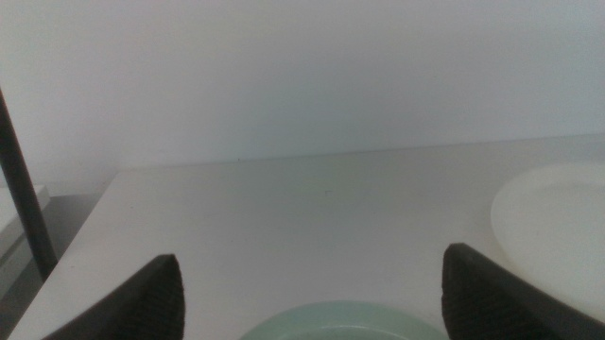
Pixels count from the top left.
<question>Say whether the arm needs to shift left or right to align with the white bowl at 558,227.
A: right
B: left</question>
<answer>A</answer>
<question>In the image from the wrist camera, what shift lines the gripper up on the mint bowl at 341,322?
A: 28 mm to the right, 168 mm down
B: 28 mm to the left, 168 mm up
C: 28 mm to the right, 168 mm up
D: 28 mm to the left, 168 mm down</question>
<answer>A</answer>
<question>What's the approach-axis offset to the dark pole at 25,198 from the fingertips?
A: 118 mm
B: 253 mm</question>
<answer>B</answer>
<question>Where does the dark pole at 25,198 sit laterally compared with the fingertips?
A: 254 mm to the left
B: 254 mm to the right</question>
<answer>A</answer>
<question>From the tips of the fingers, how far forward along the approach axis is the white bowl at 558,227?
A: 918 mm
B: 306 mm
C: 530 mm</question>
<answer>B</answer>
<question>What's the approach-axis offset to the mint bowl at 341,322 from the fingertips?
A: 74 mm
B: 181 mm
C: 116 mm
D: 283 mm</question>
<answer>B</answer>
